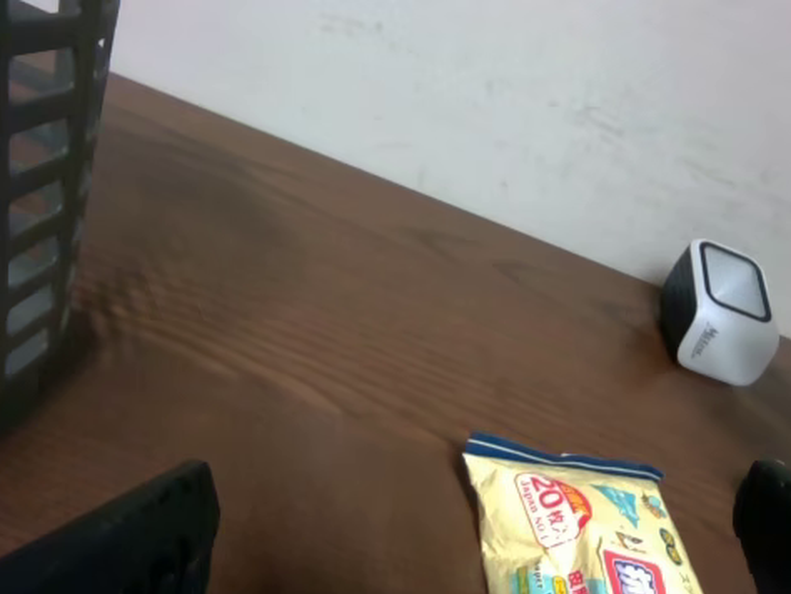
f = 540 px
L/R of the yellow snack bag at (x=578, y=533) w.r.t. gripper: right
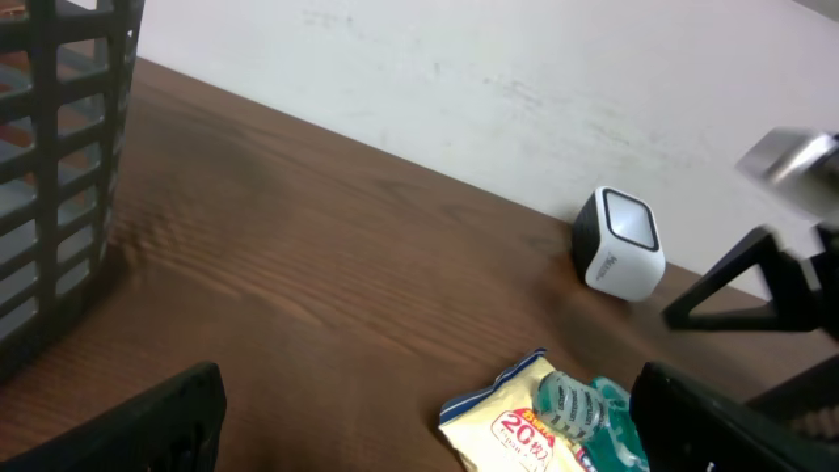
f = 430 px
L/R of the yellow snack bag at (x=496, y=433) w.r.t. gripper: right
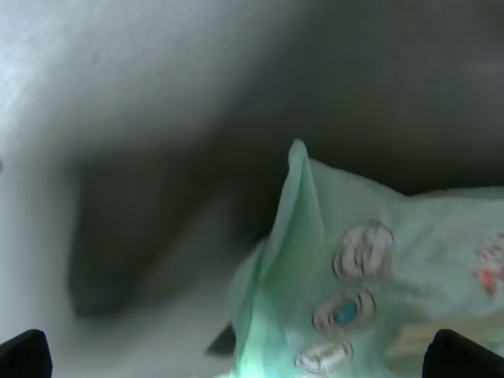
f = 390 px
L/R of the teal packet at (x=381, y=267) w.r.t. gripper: right
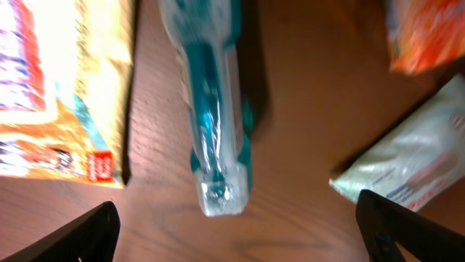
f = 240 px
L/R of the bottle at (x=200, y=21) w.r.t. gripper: left
